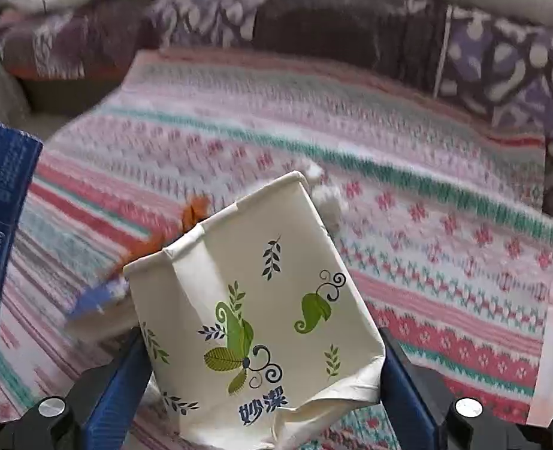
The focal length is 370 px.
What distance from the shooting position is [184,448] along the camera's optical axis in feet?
0.617

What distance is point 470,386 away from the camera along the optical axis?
0.621ft

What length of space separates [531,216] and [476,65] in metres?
0.211

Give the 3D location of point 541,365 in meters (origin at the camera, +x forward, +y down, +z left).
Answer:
(0.186, 0.090, -0.178)

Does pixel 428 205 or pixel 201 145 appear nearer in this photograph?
pixel 428 205

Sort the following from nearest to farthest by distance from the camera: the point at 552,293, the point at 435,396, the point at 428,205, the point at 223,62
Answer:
the point at 435,396
the point at 552,293
the point at 428,205
the point at 223,62

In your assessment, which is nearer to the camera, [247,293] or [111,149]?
[247,293]

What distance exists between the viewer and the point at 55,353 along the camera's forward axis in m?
0.238

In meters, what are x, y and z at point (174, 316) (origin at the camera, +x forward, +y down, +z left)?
(0.096, 0.025, 0.028)

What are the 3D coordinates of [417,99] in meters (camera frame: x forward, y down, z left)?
(0.395, -0.147, -0.166)

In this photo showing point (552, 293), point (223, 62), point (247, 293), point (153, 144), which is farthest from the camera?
point (223, 62)

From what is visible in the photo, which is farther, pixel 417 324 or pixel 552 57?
pixel 552 57

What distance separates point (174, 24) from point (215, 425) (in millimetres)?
637

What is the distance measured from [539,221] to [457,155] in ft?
0.347

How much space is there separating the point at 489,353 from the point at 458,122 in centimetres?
26.8

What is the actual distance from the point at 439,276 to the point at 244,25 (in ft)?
1.470

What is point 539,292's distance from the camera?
0.219m

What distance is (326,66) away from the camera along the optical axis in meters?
0.446

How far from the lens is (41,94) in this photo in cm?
105.3

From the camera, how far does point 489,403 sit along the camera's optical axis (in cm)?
17.9

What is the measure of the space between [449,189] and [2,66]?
4.697 feet

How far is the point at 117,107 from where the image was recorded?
458 millimetres

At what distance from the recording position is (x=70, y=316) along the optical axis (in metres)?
0.240
